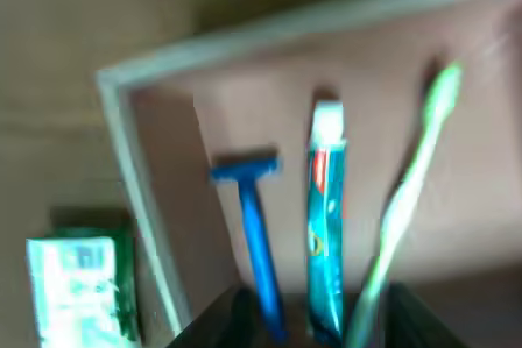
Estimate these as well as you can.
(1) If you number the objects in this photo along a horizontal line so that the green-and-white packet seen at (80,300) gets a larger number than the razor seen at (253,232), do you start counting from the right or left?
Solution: right
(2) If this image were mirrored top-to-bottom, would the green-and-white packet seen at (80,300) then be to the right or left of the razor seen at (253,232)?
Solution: left
